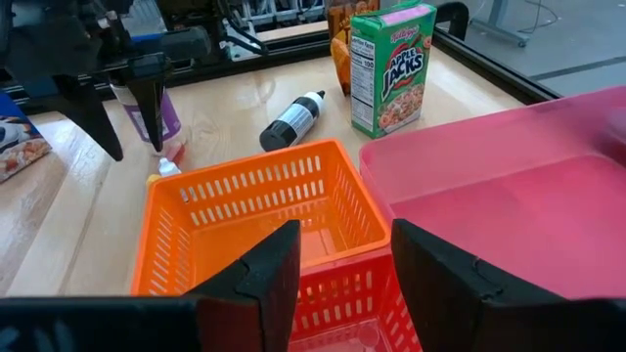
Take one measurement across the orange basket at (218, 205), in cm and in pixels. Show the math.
True size: about 14.8 cm
Edge pixels: (140, 244), (367, 191)
Size in pixels = sqrt((367 - 140)^2 + (244 - 191)^2) = 233 px
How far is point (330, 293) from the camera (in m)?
0.186
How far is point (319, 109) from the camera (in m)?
0.374
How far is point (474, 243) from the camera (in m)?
0.243
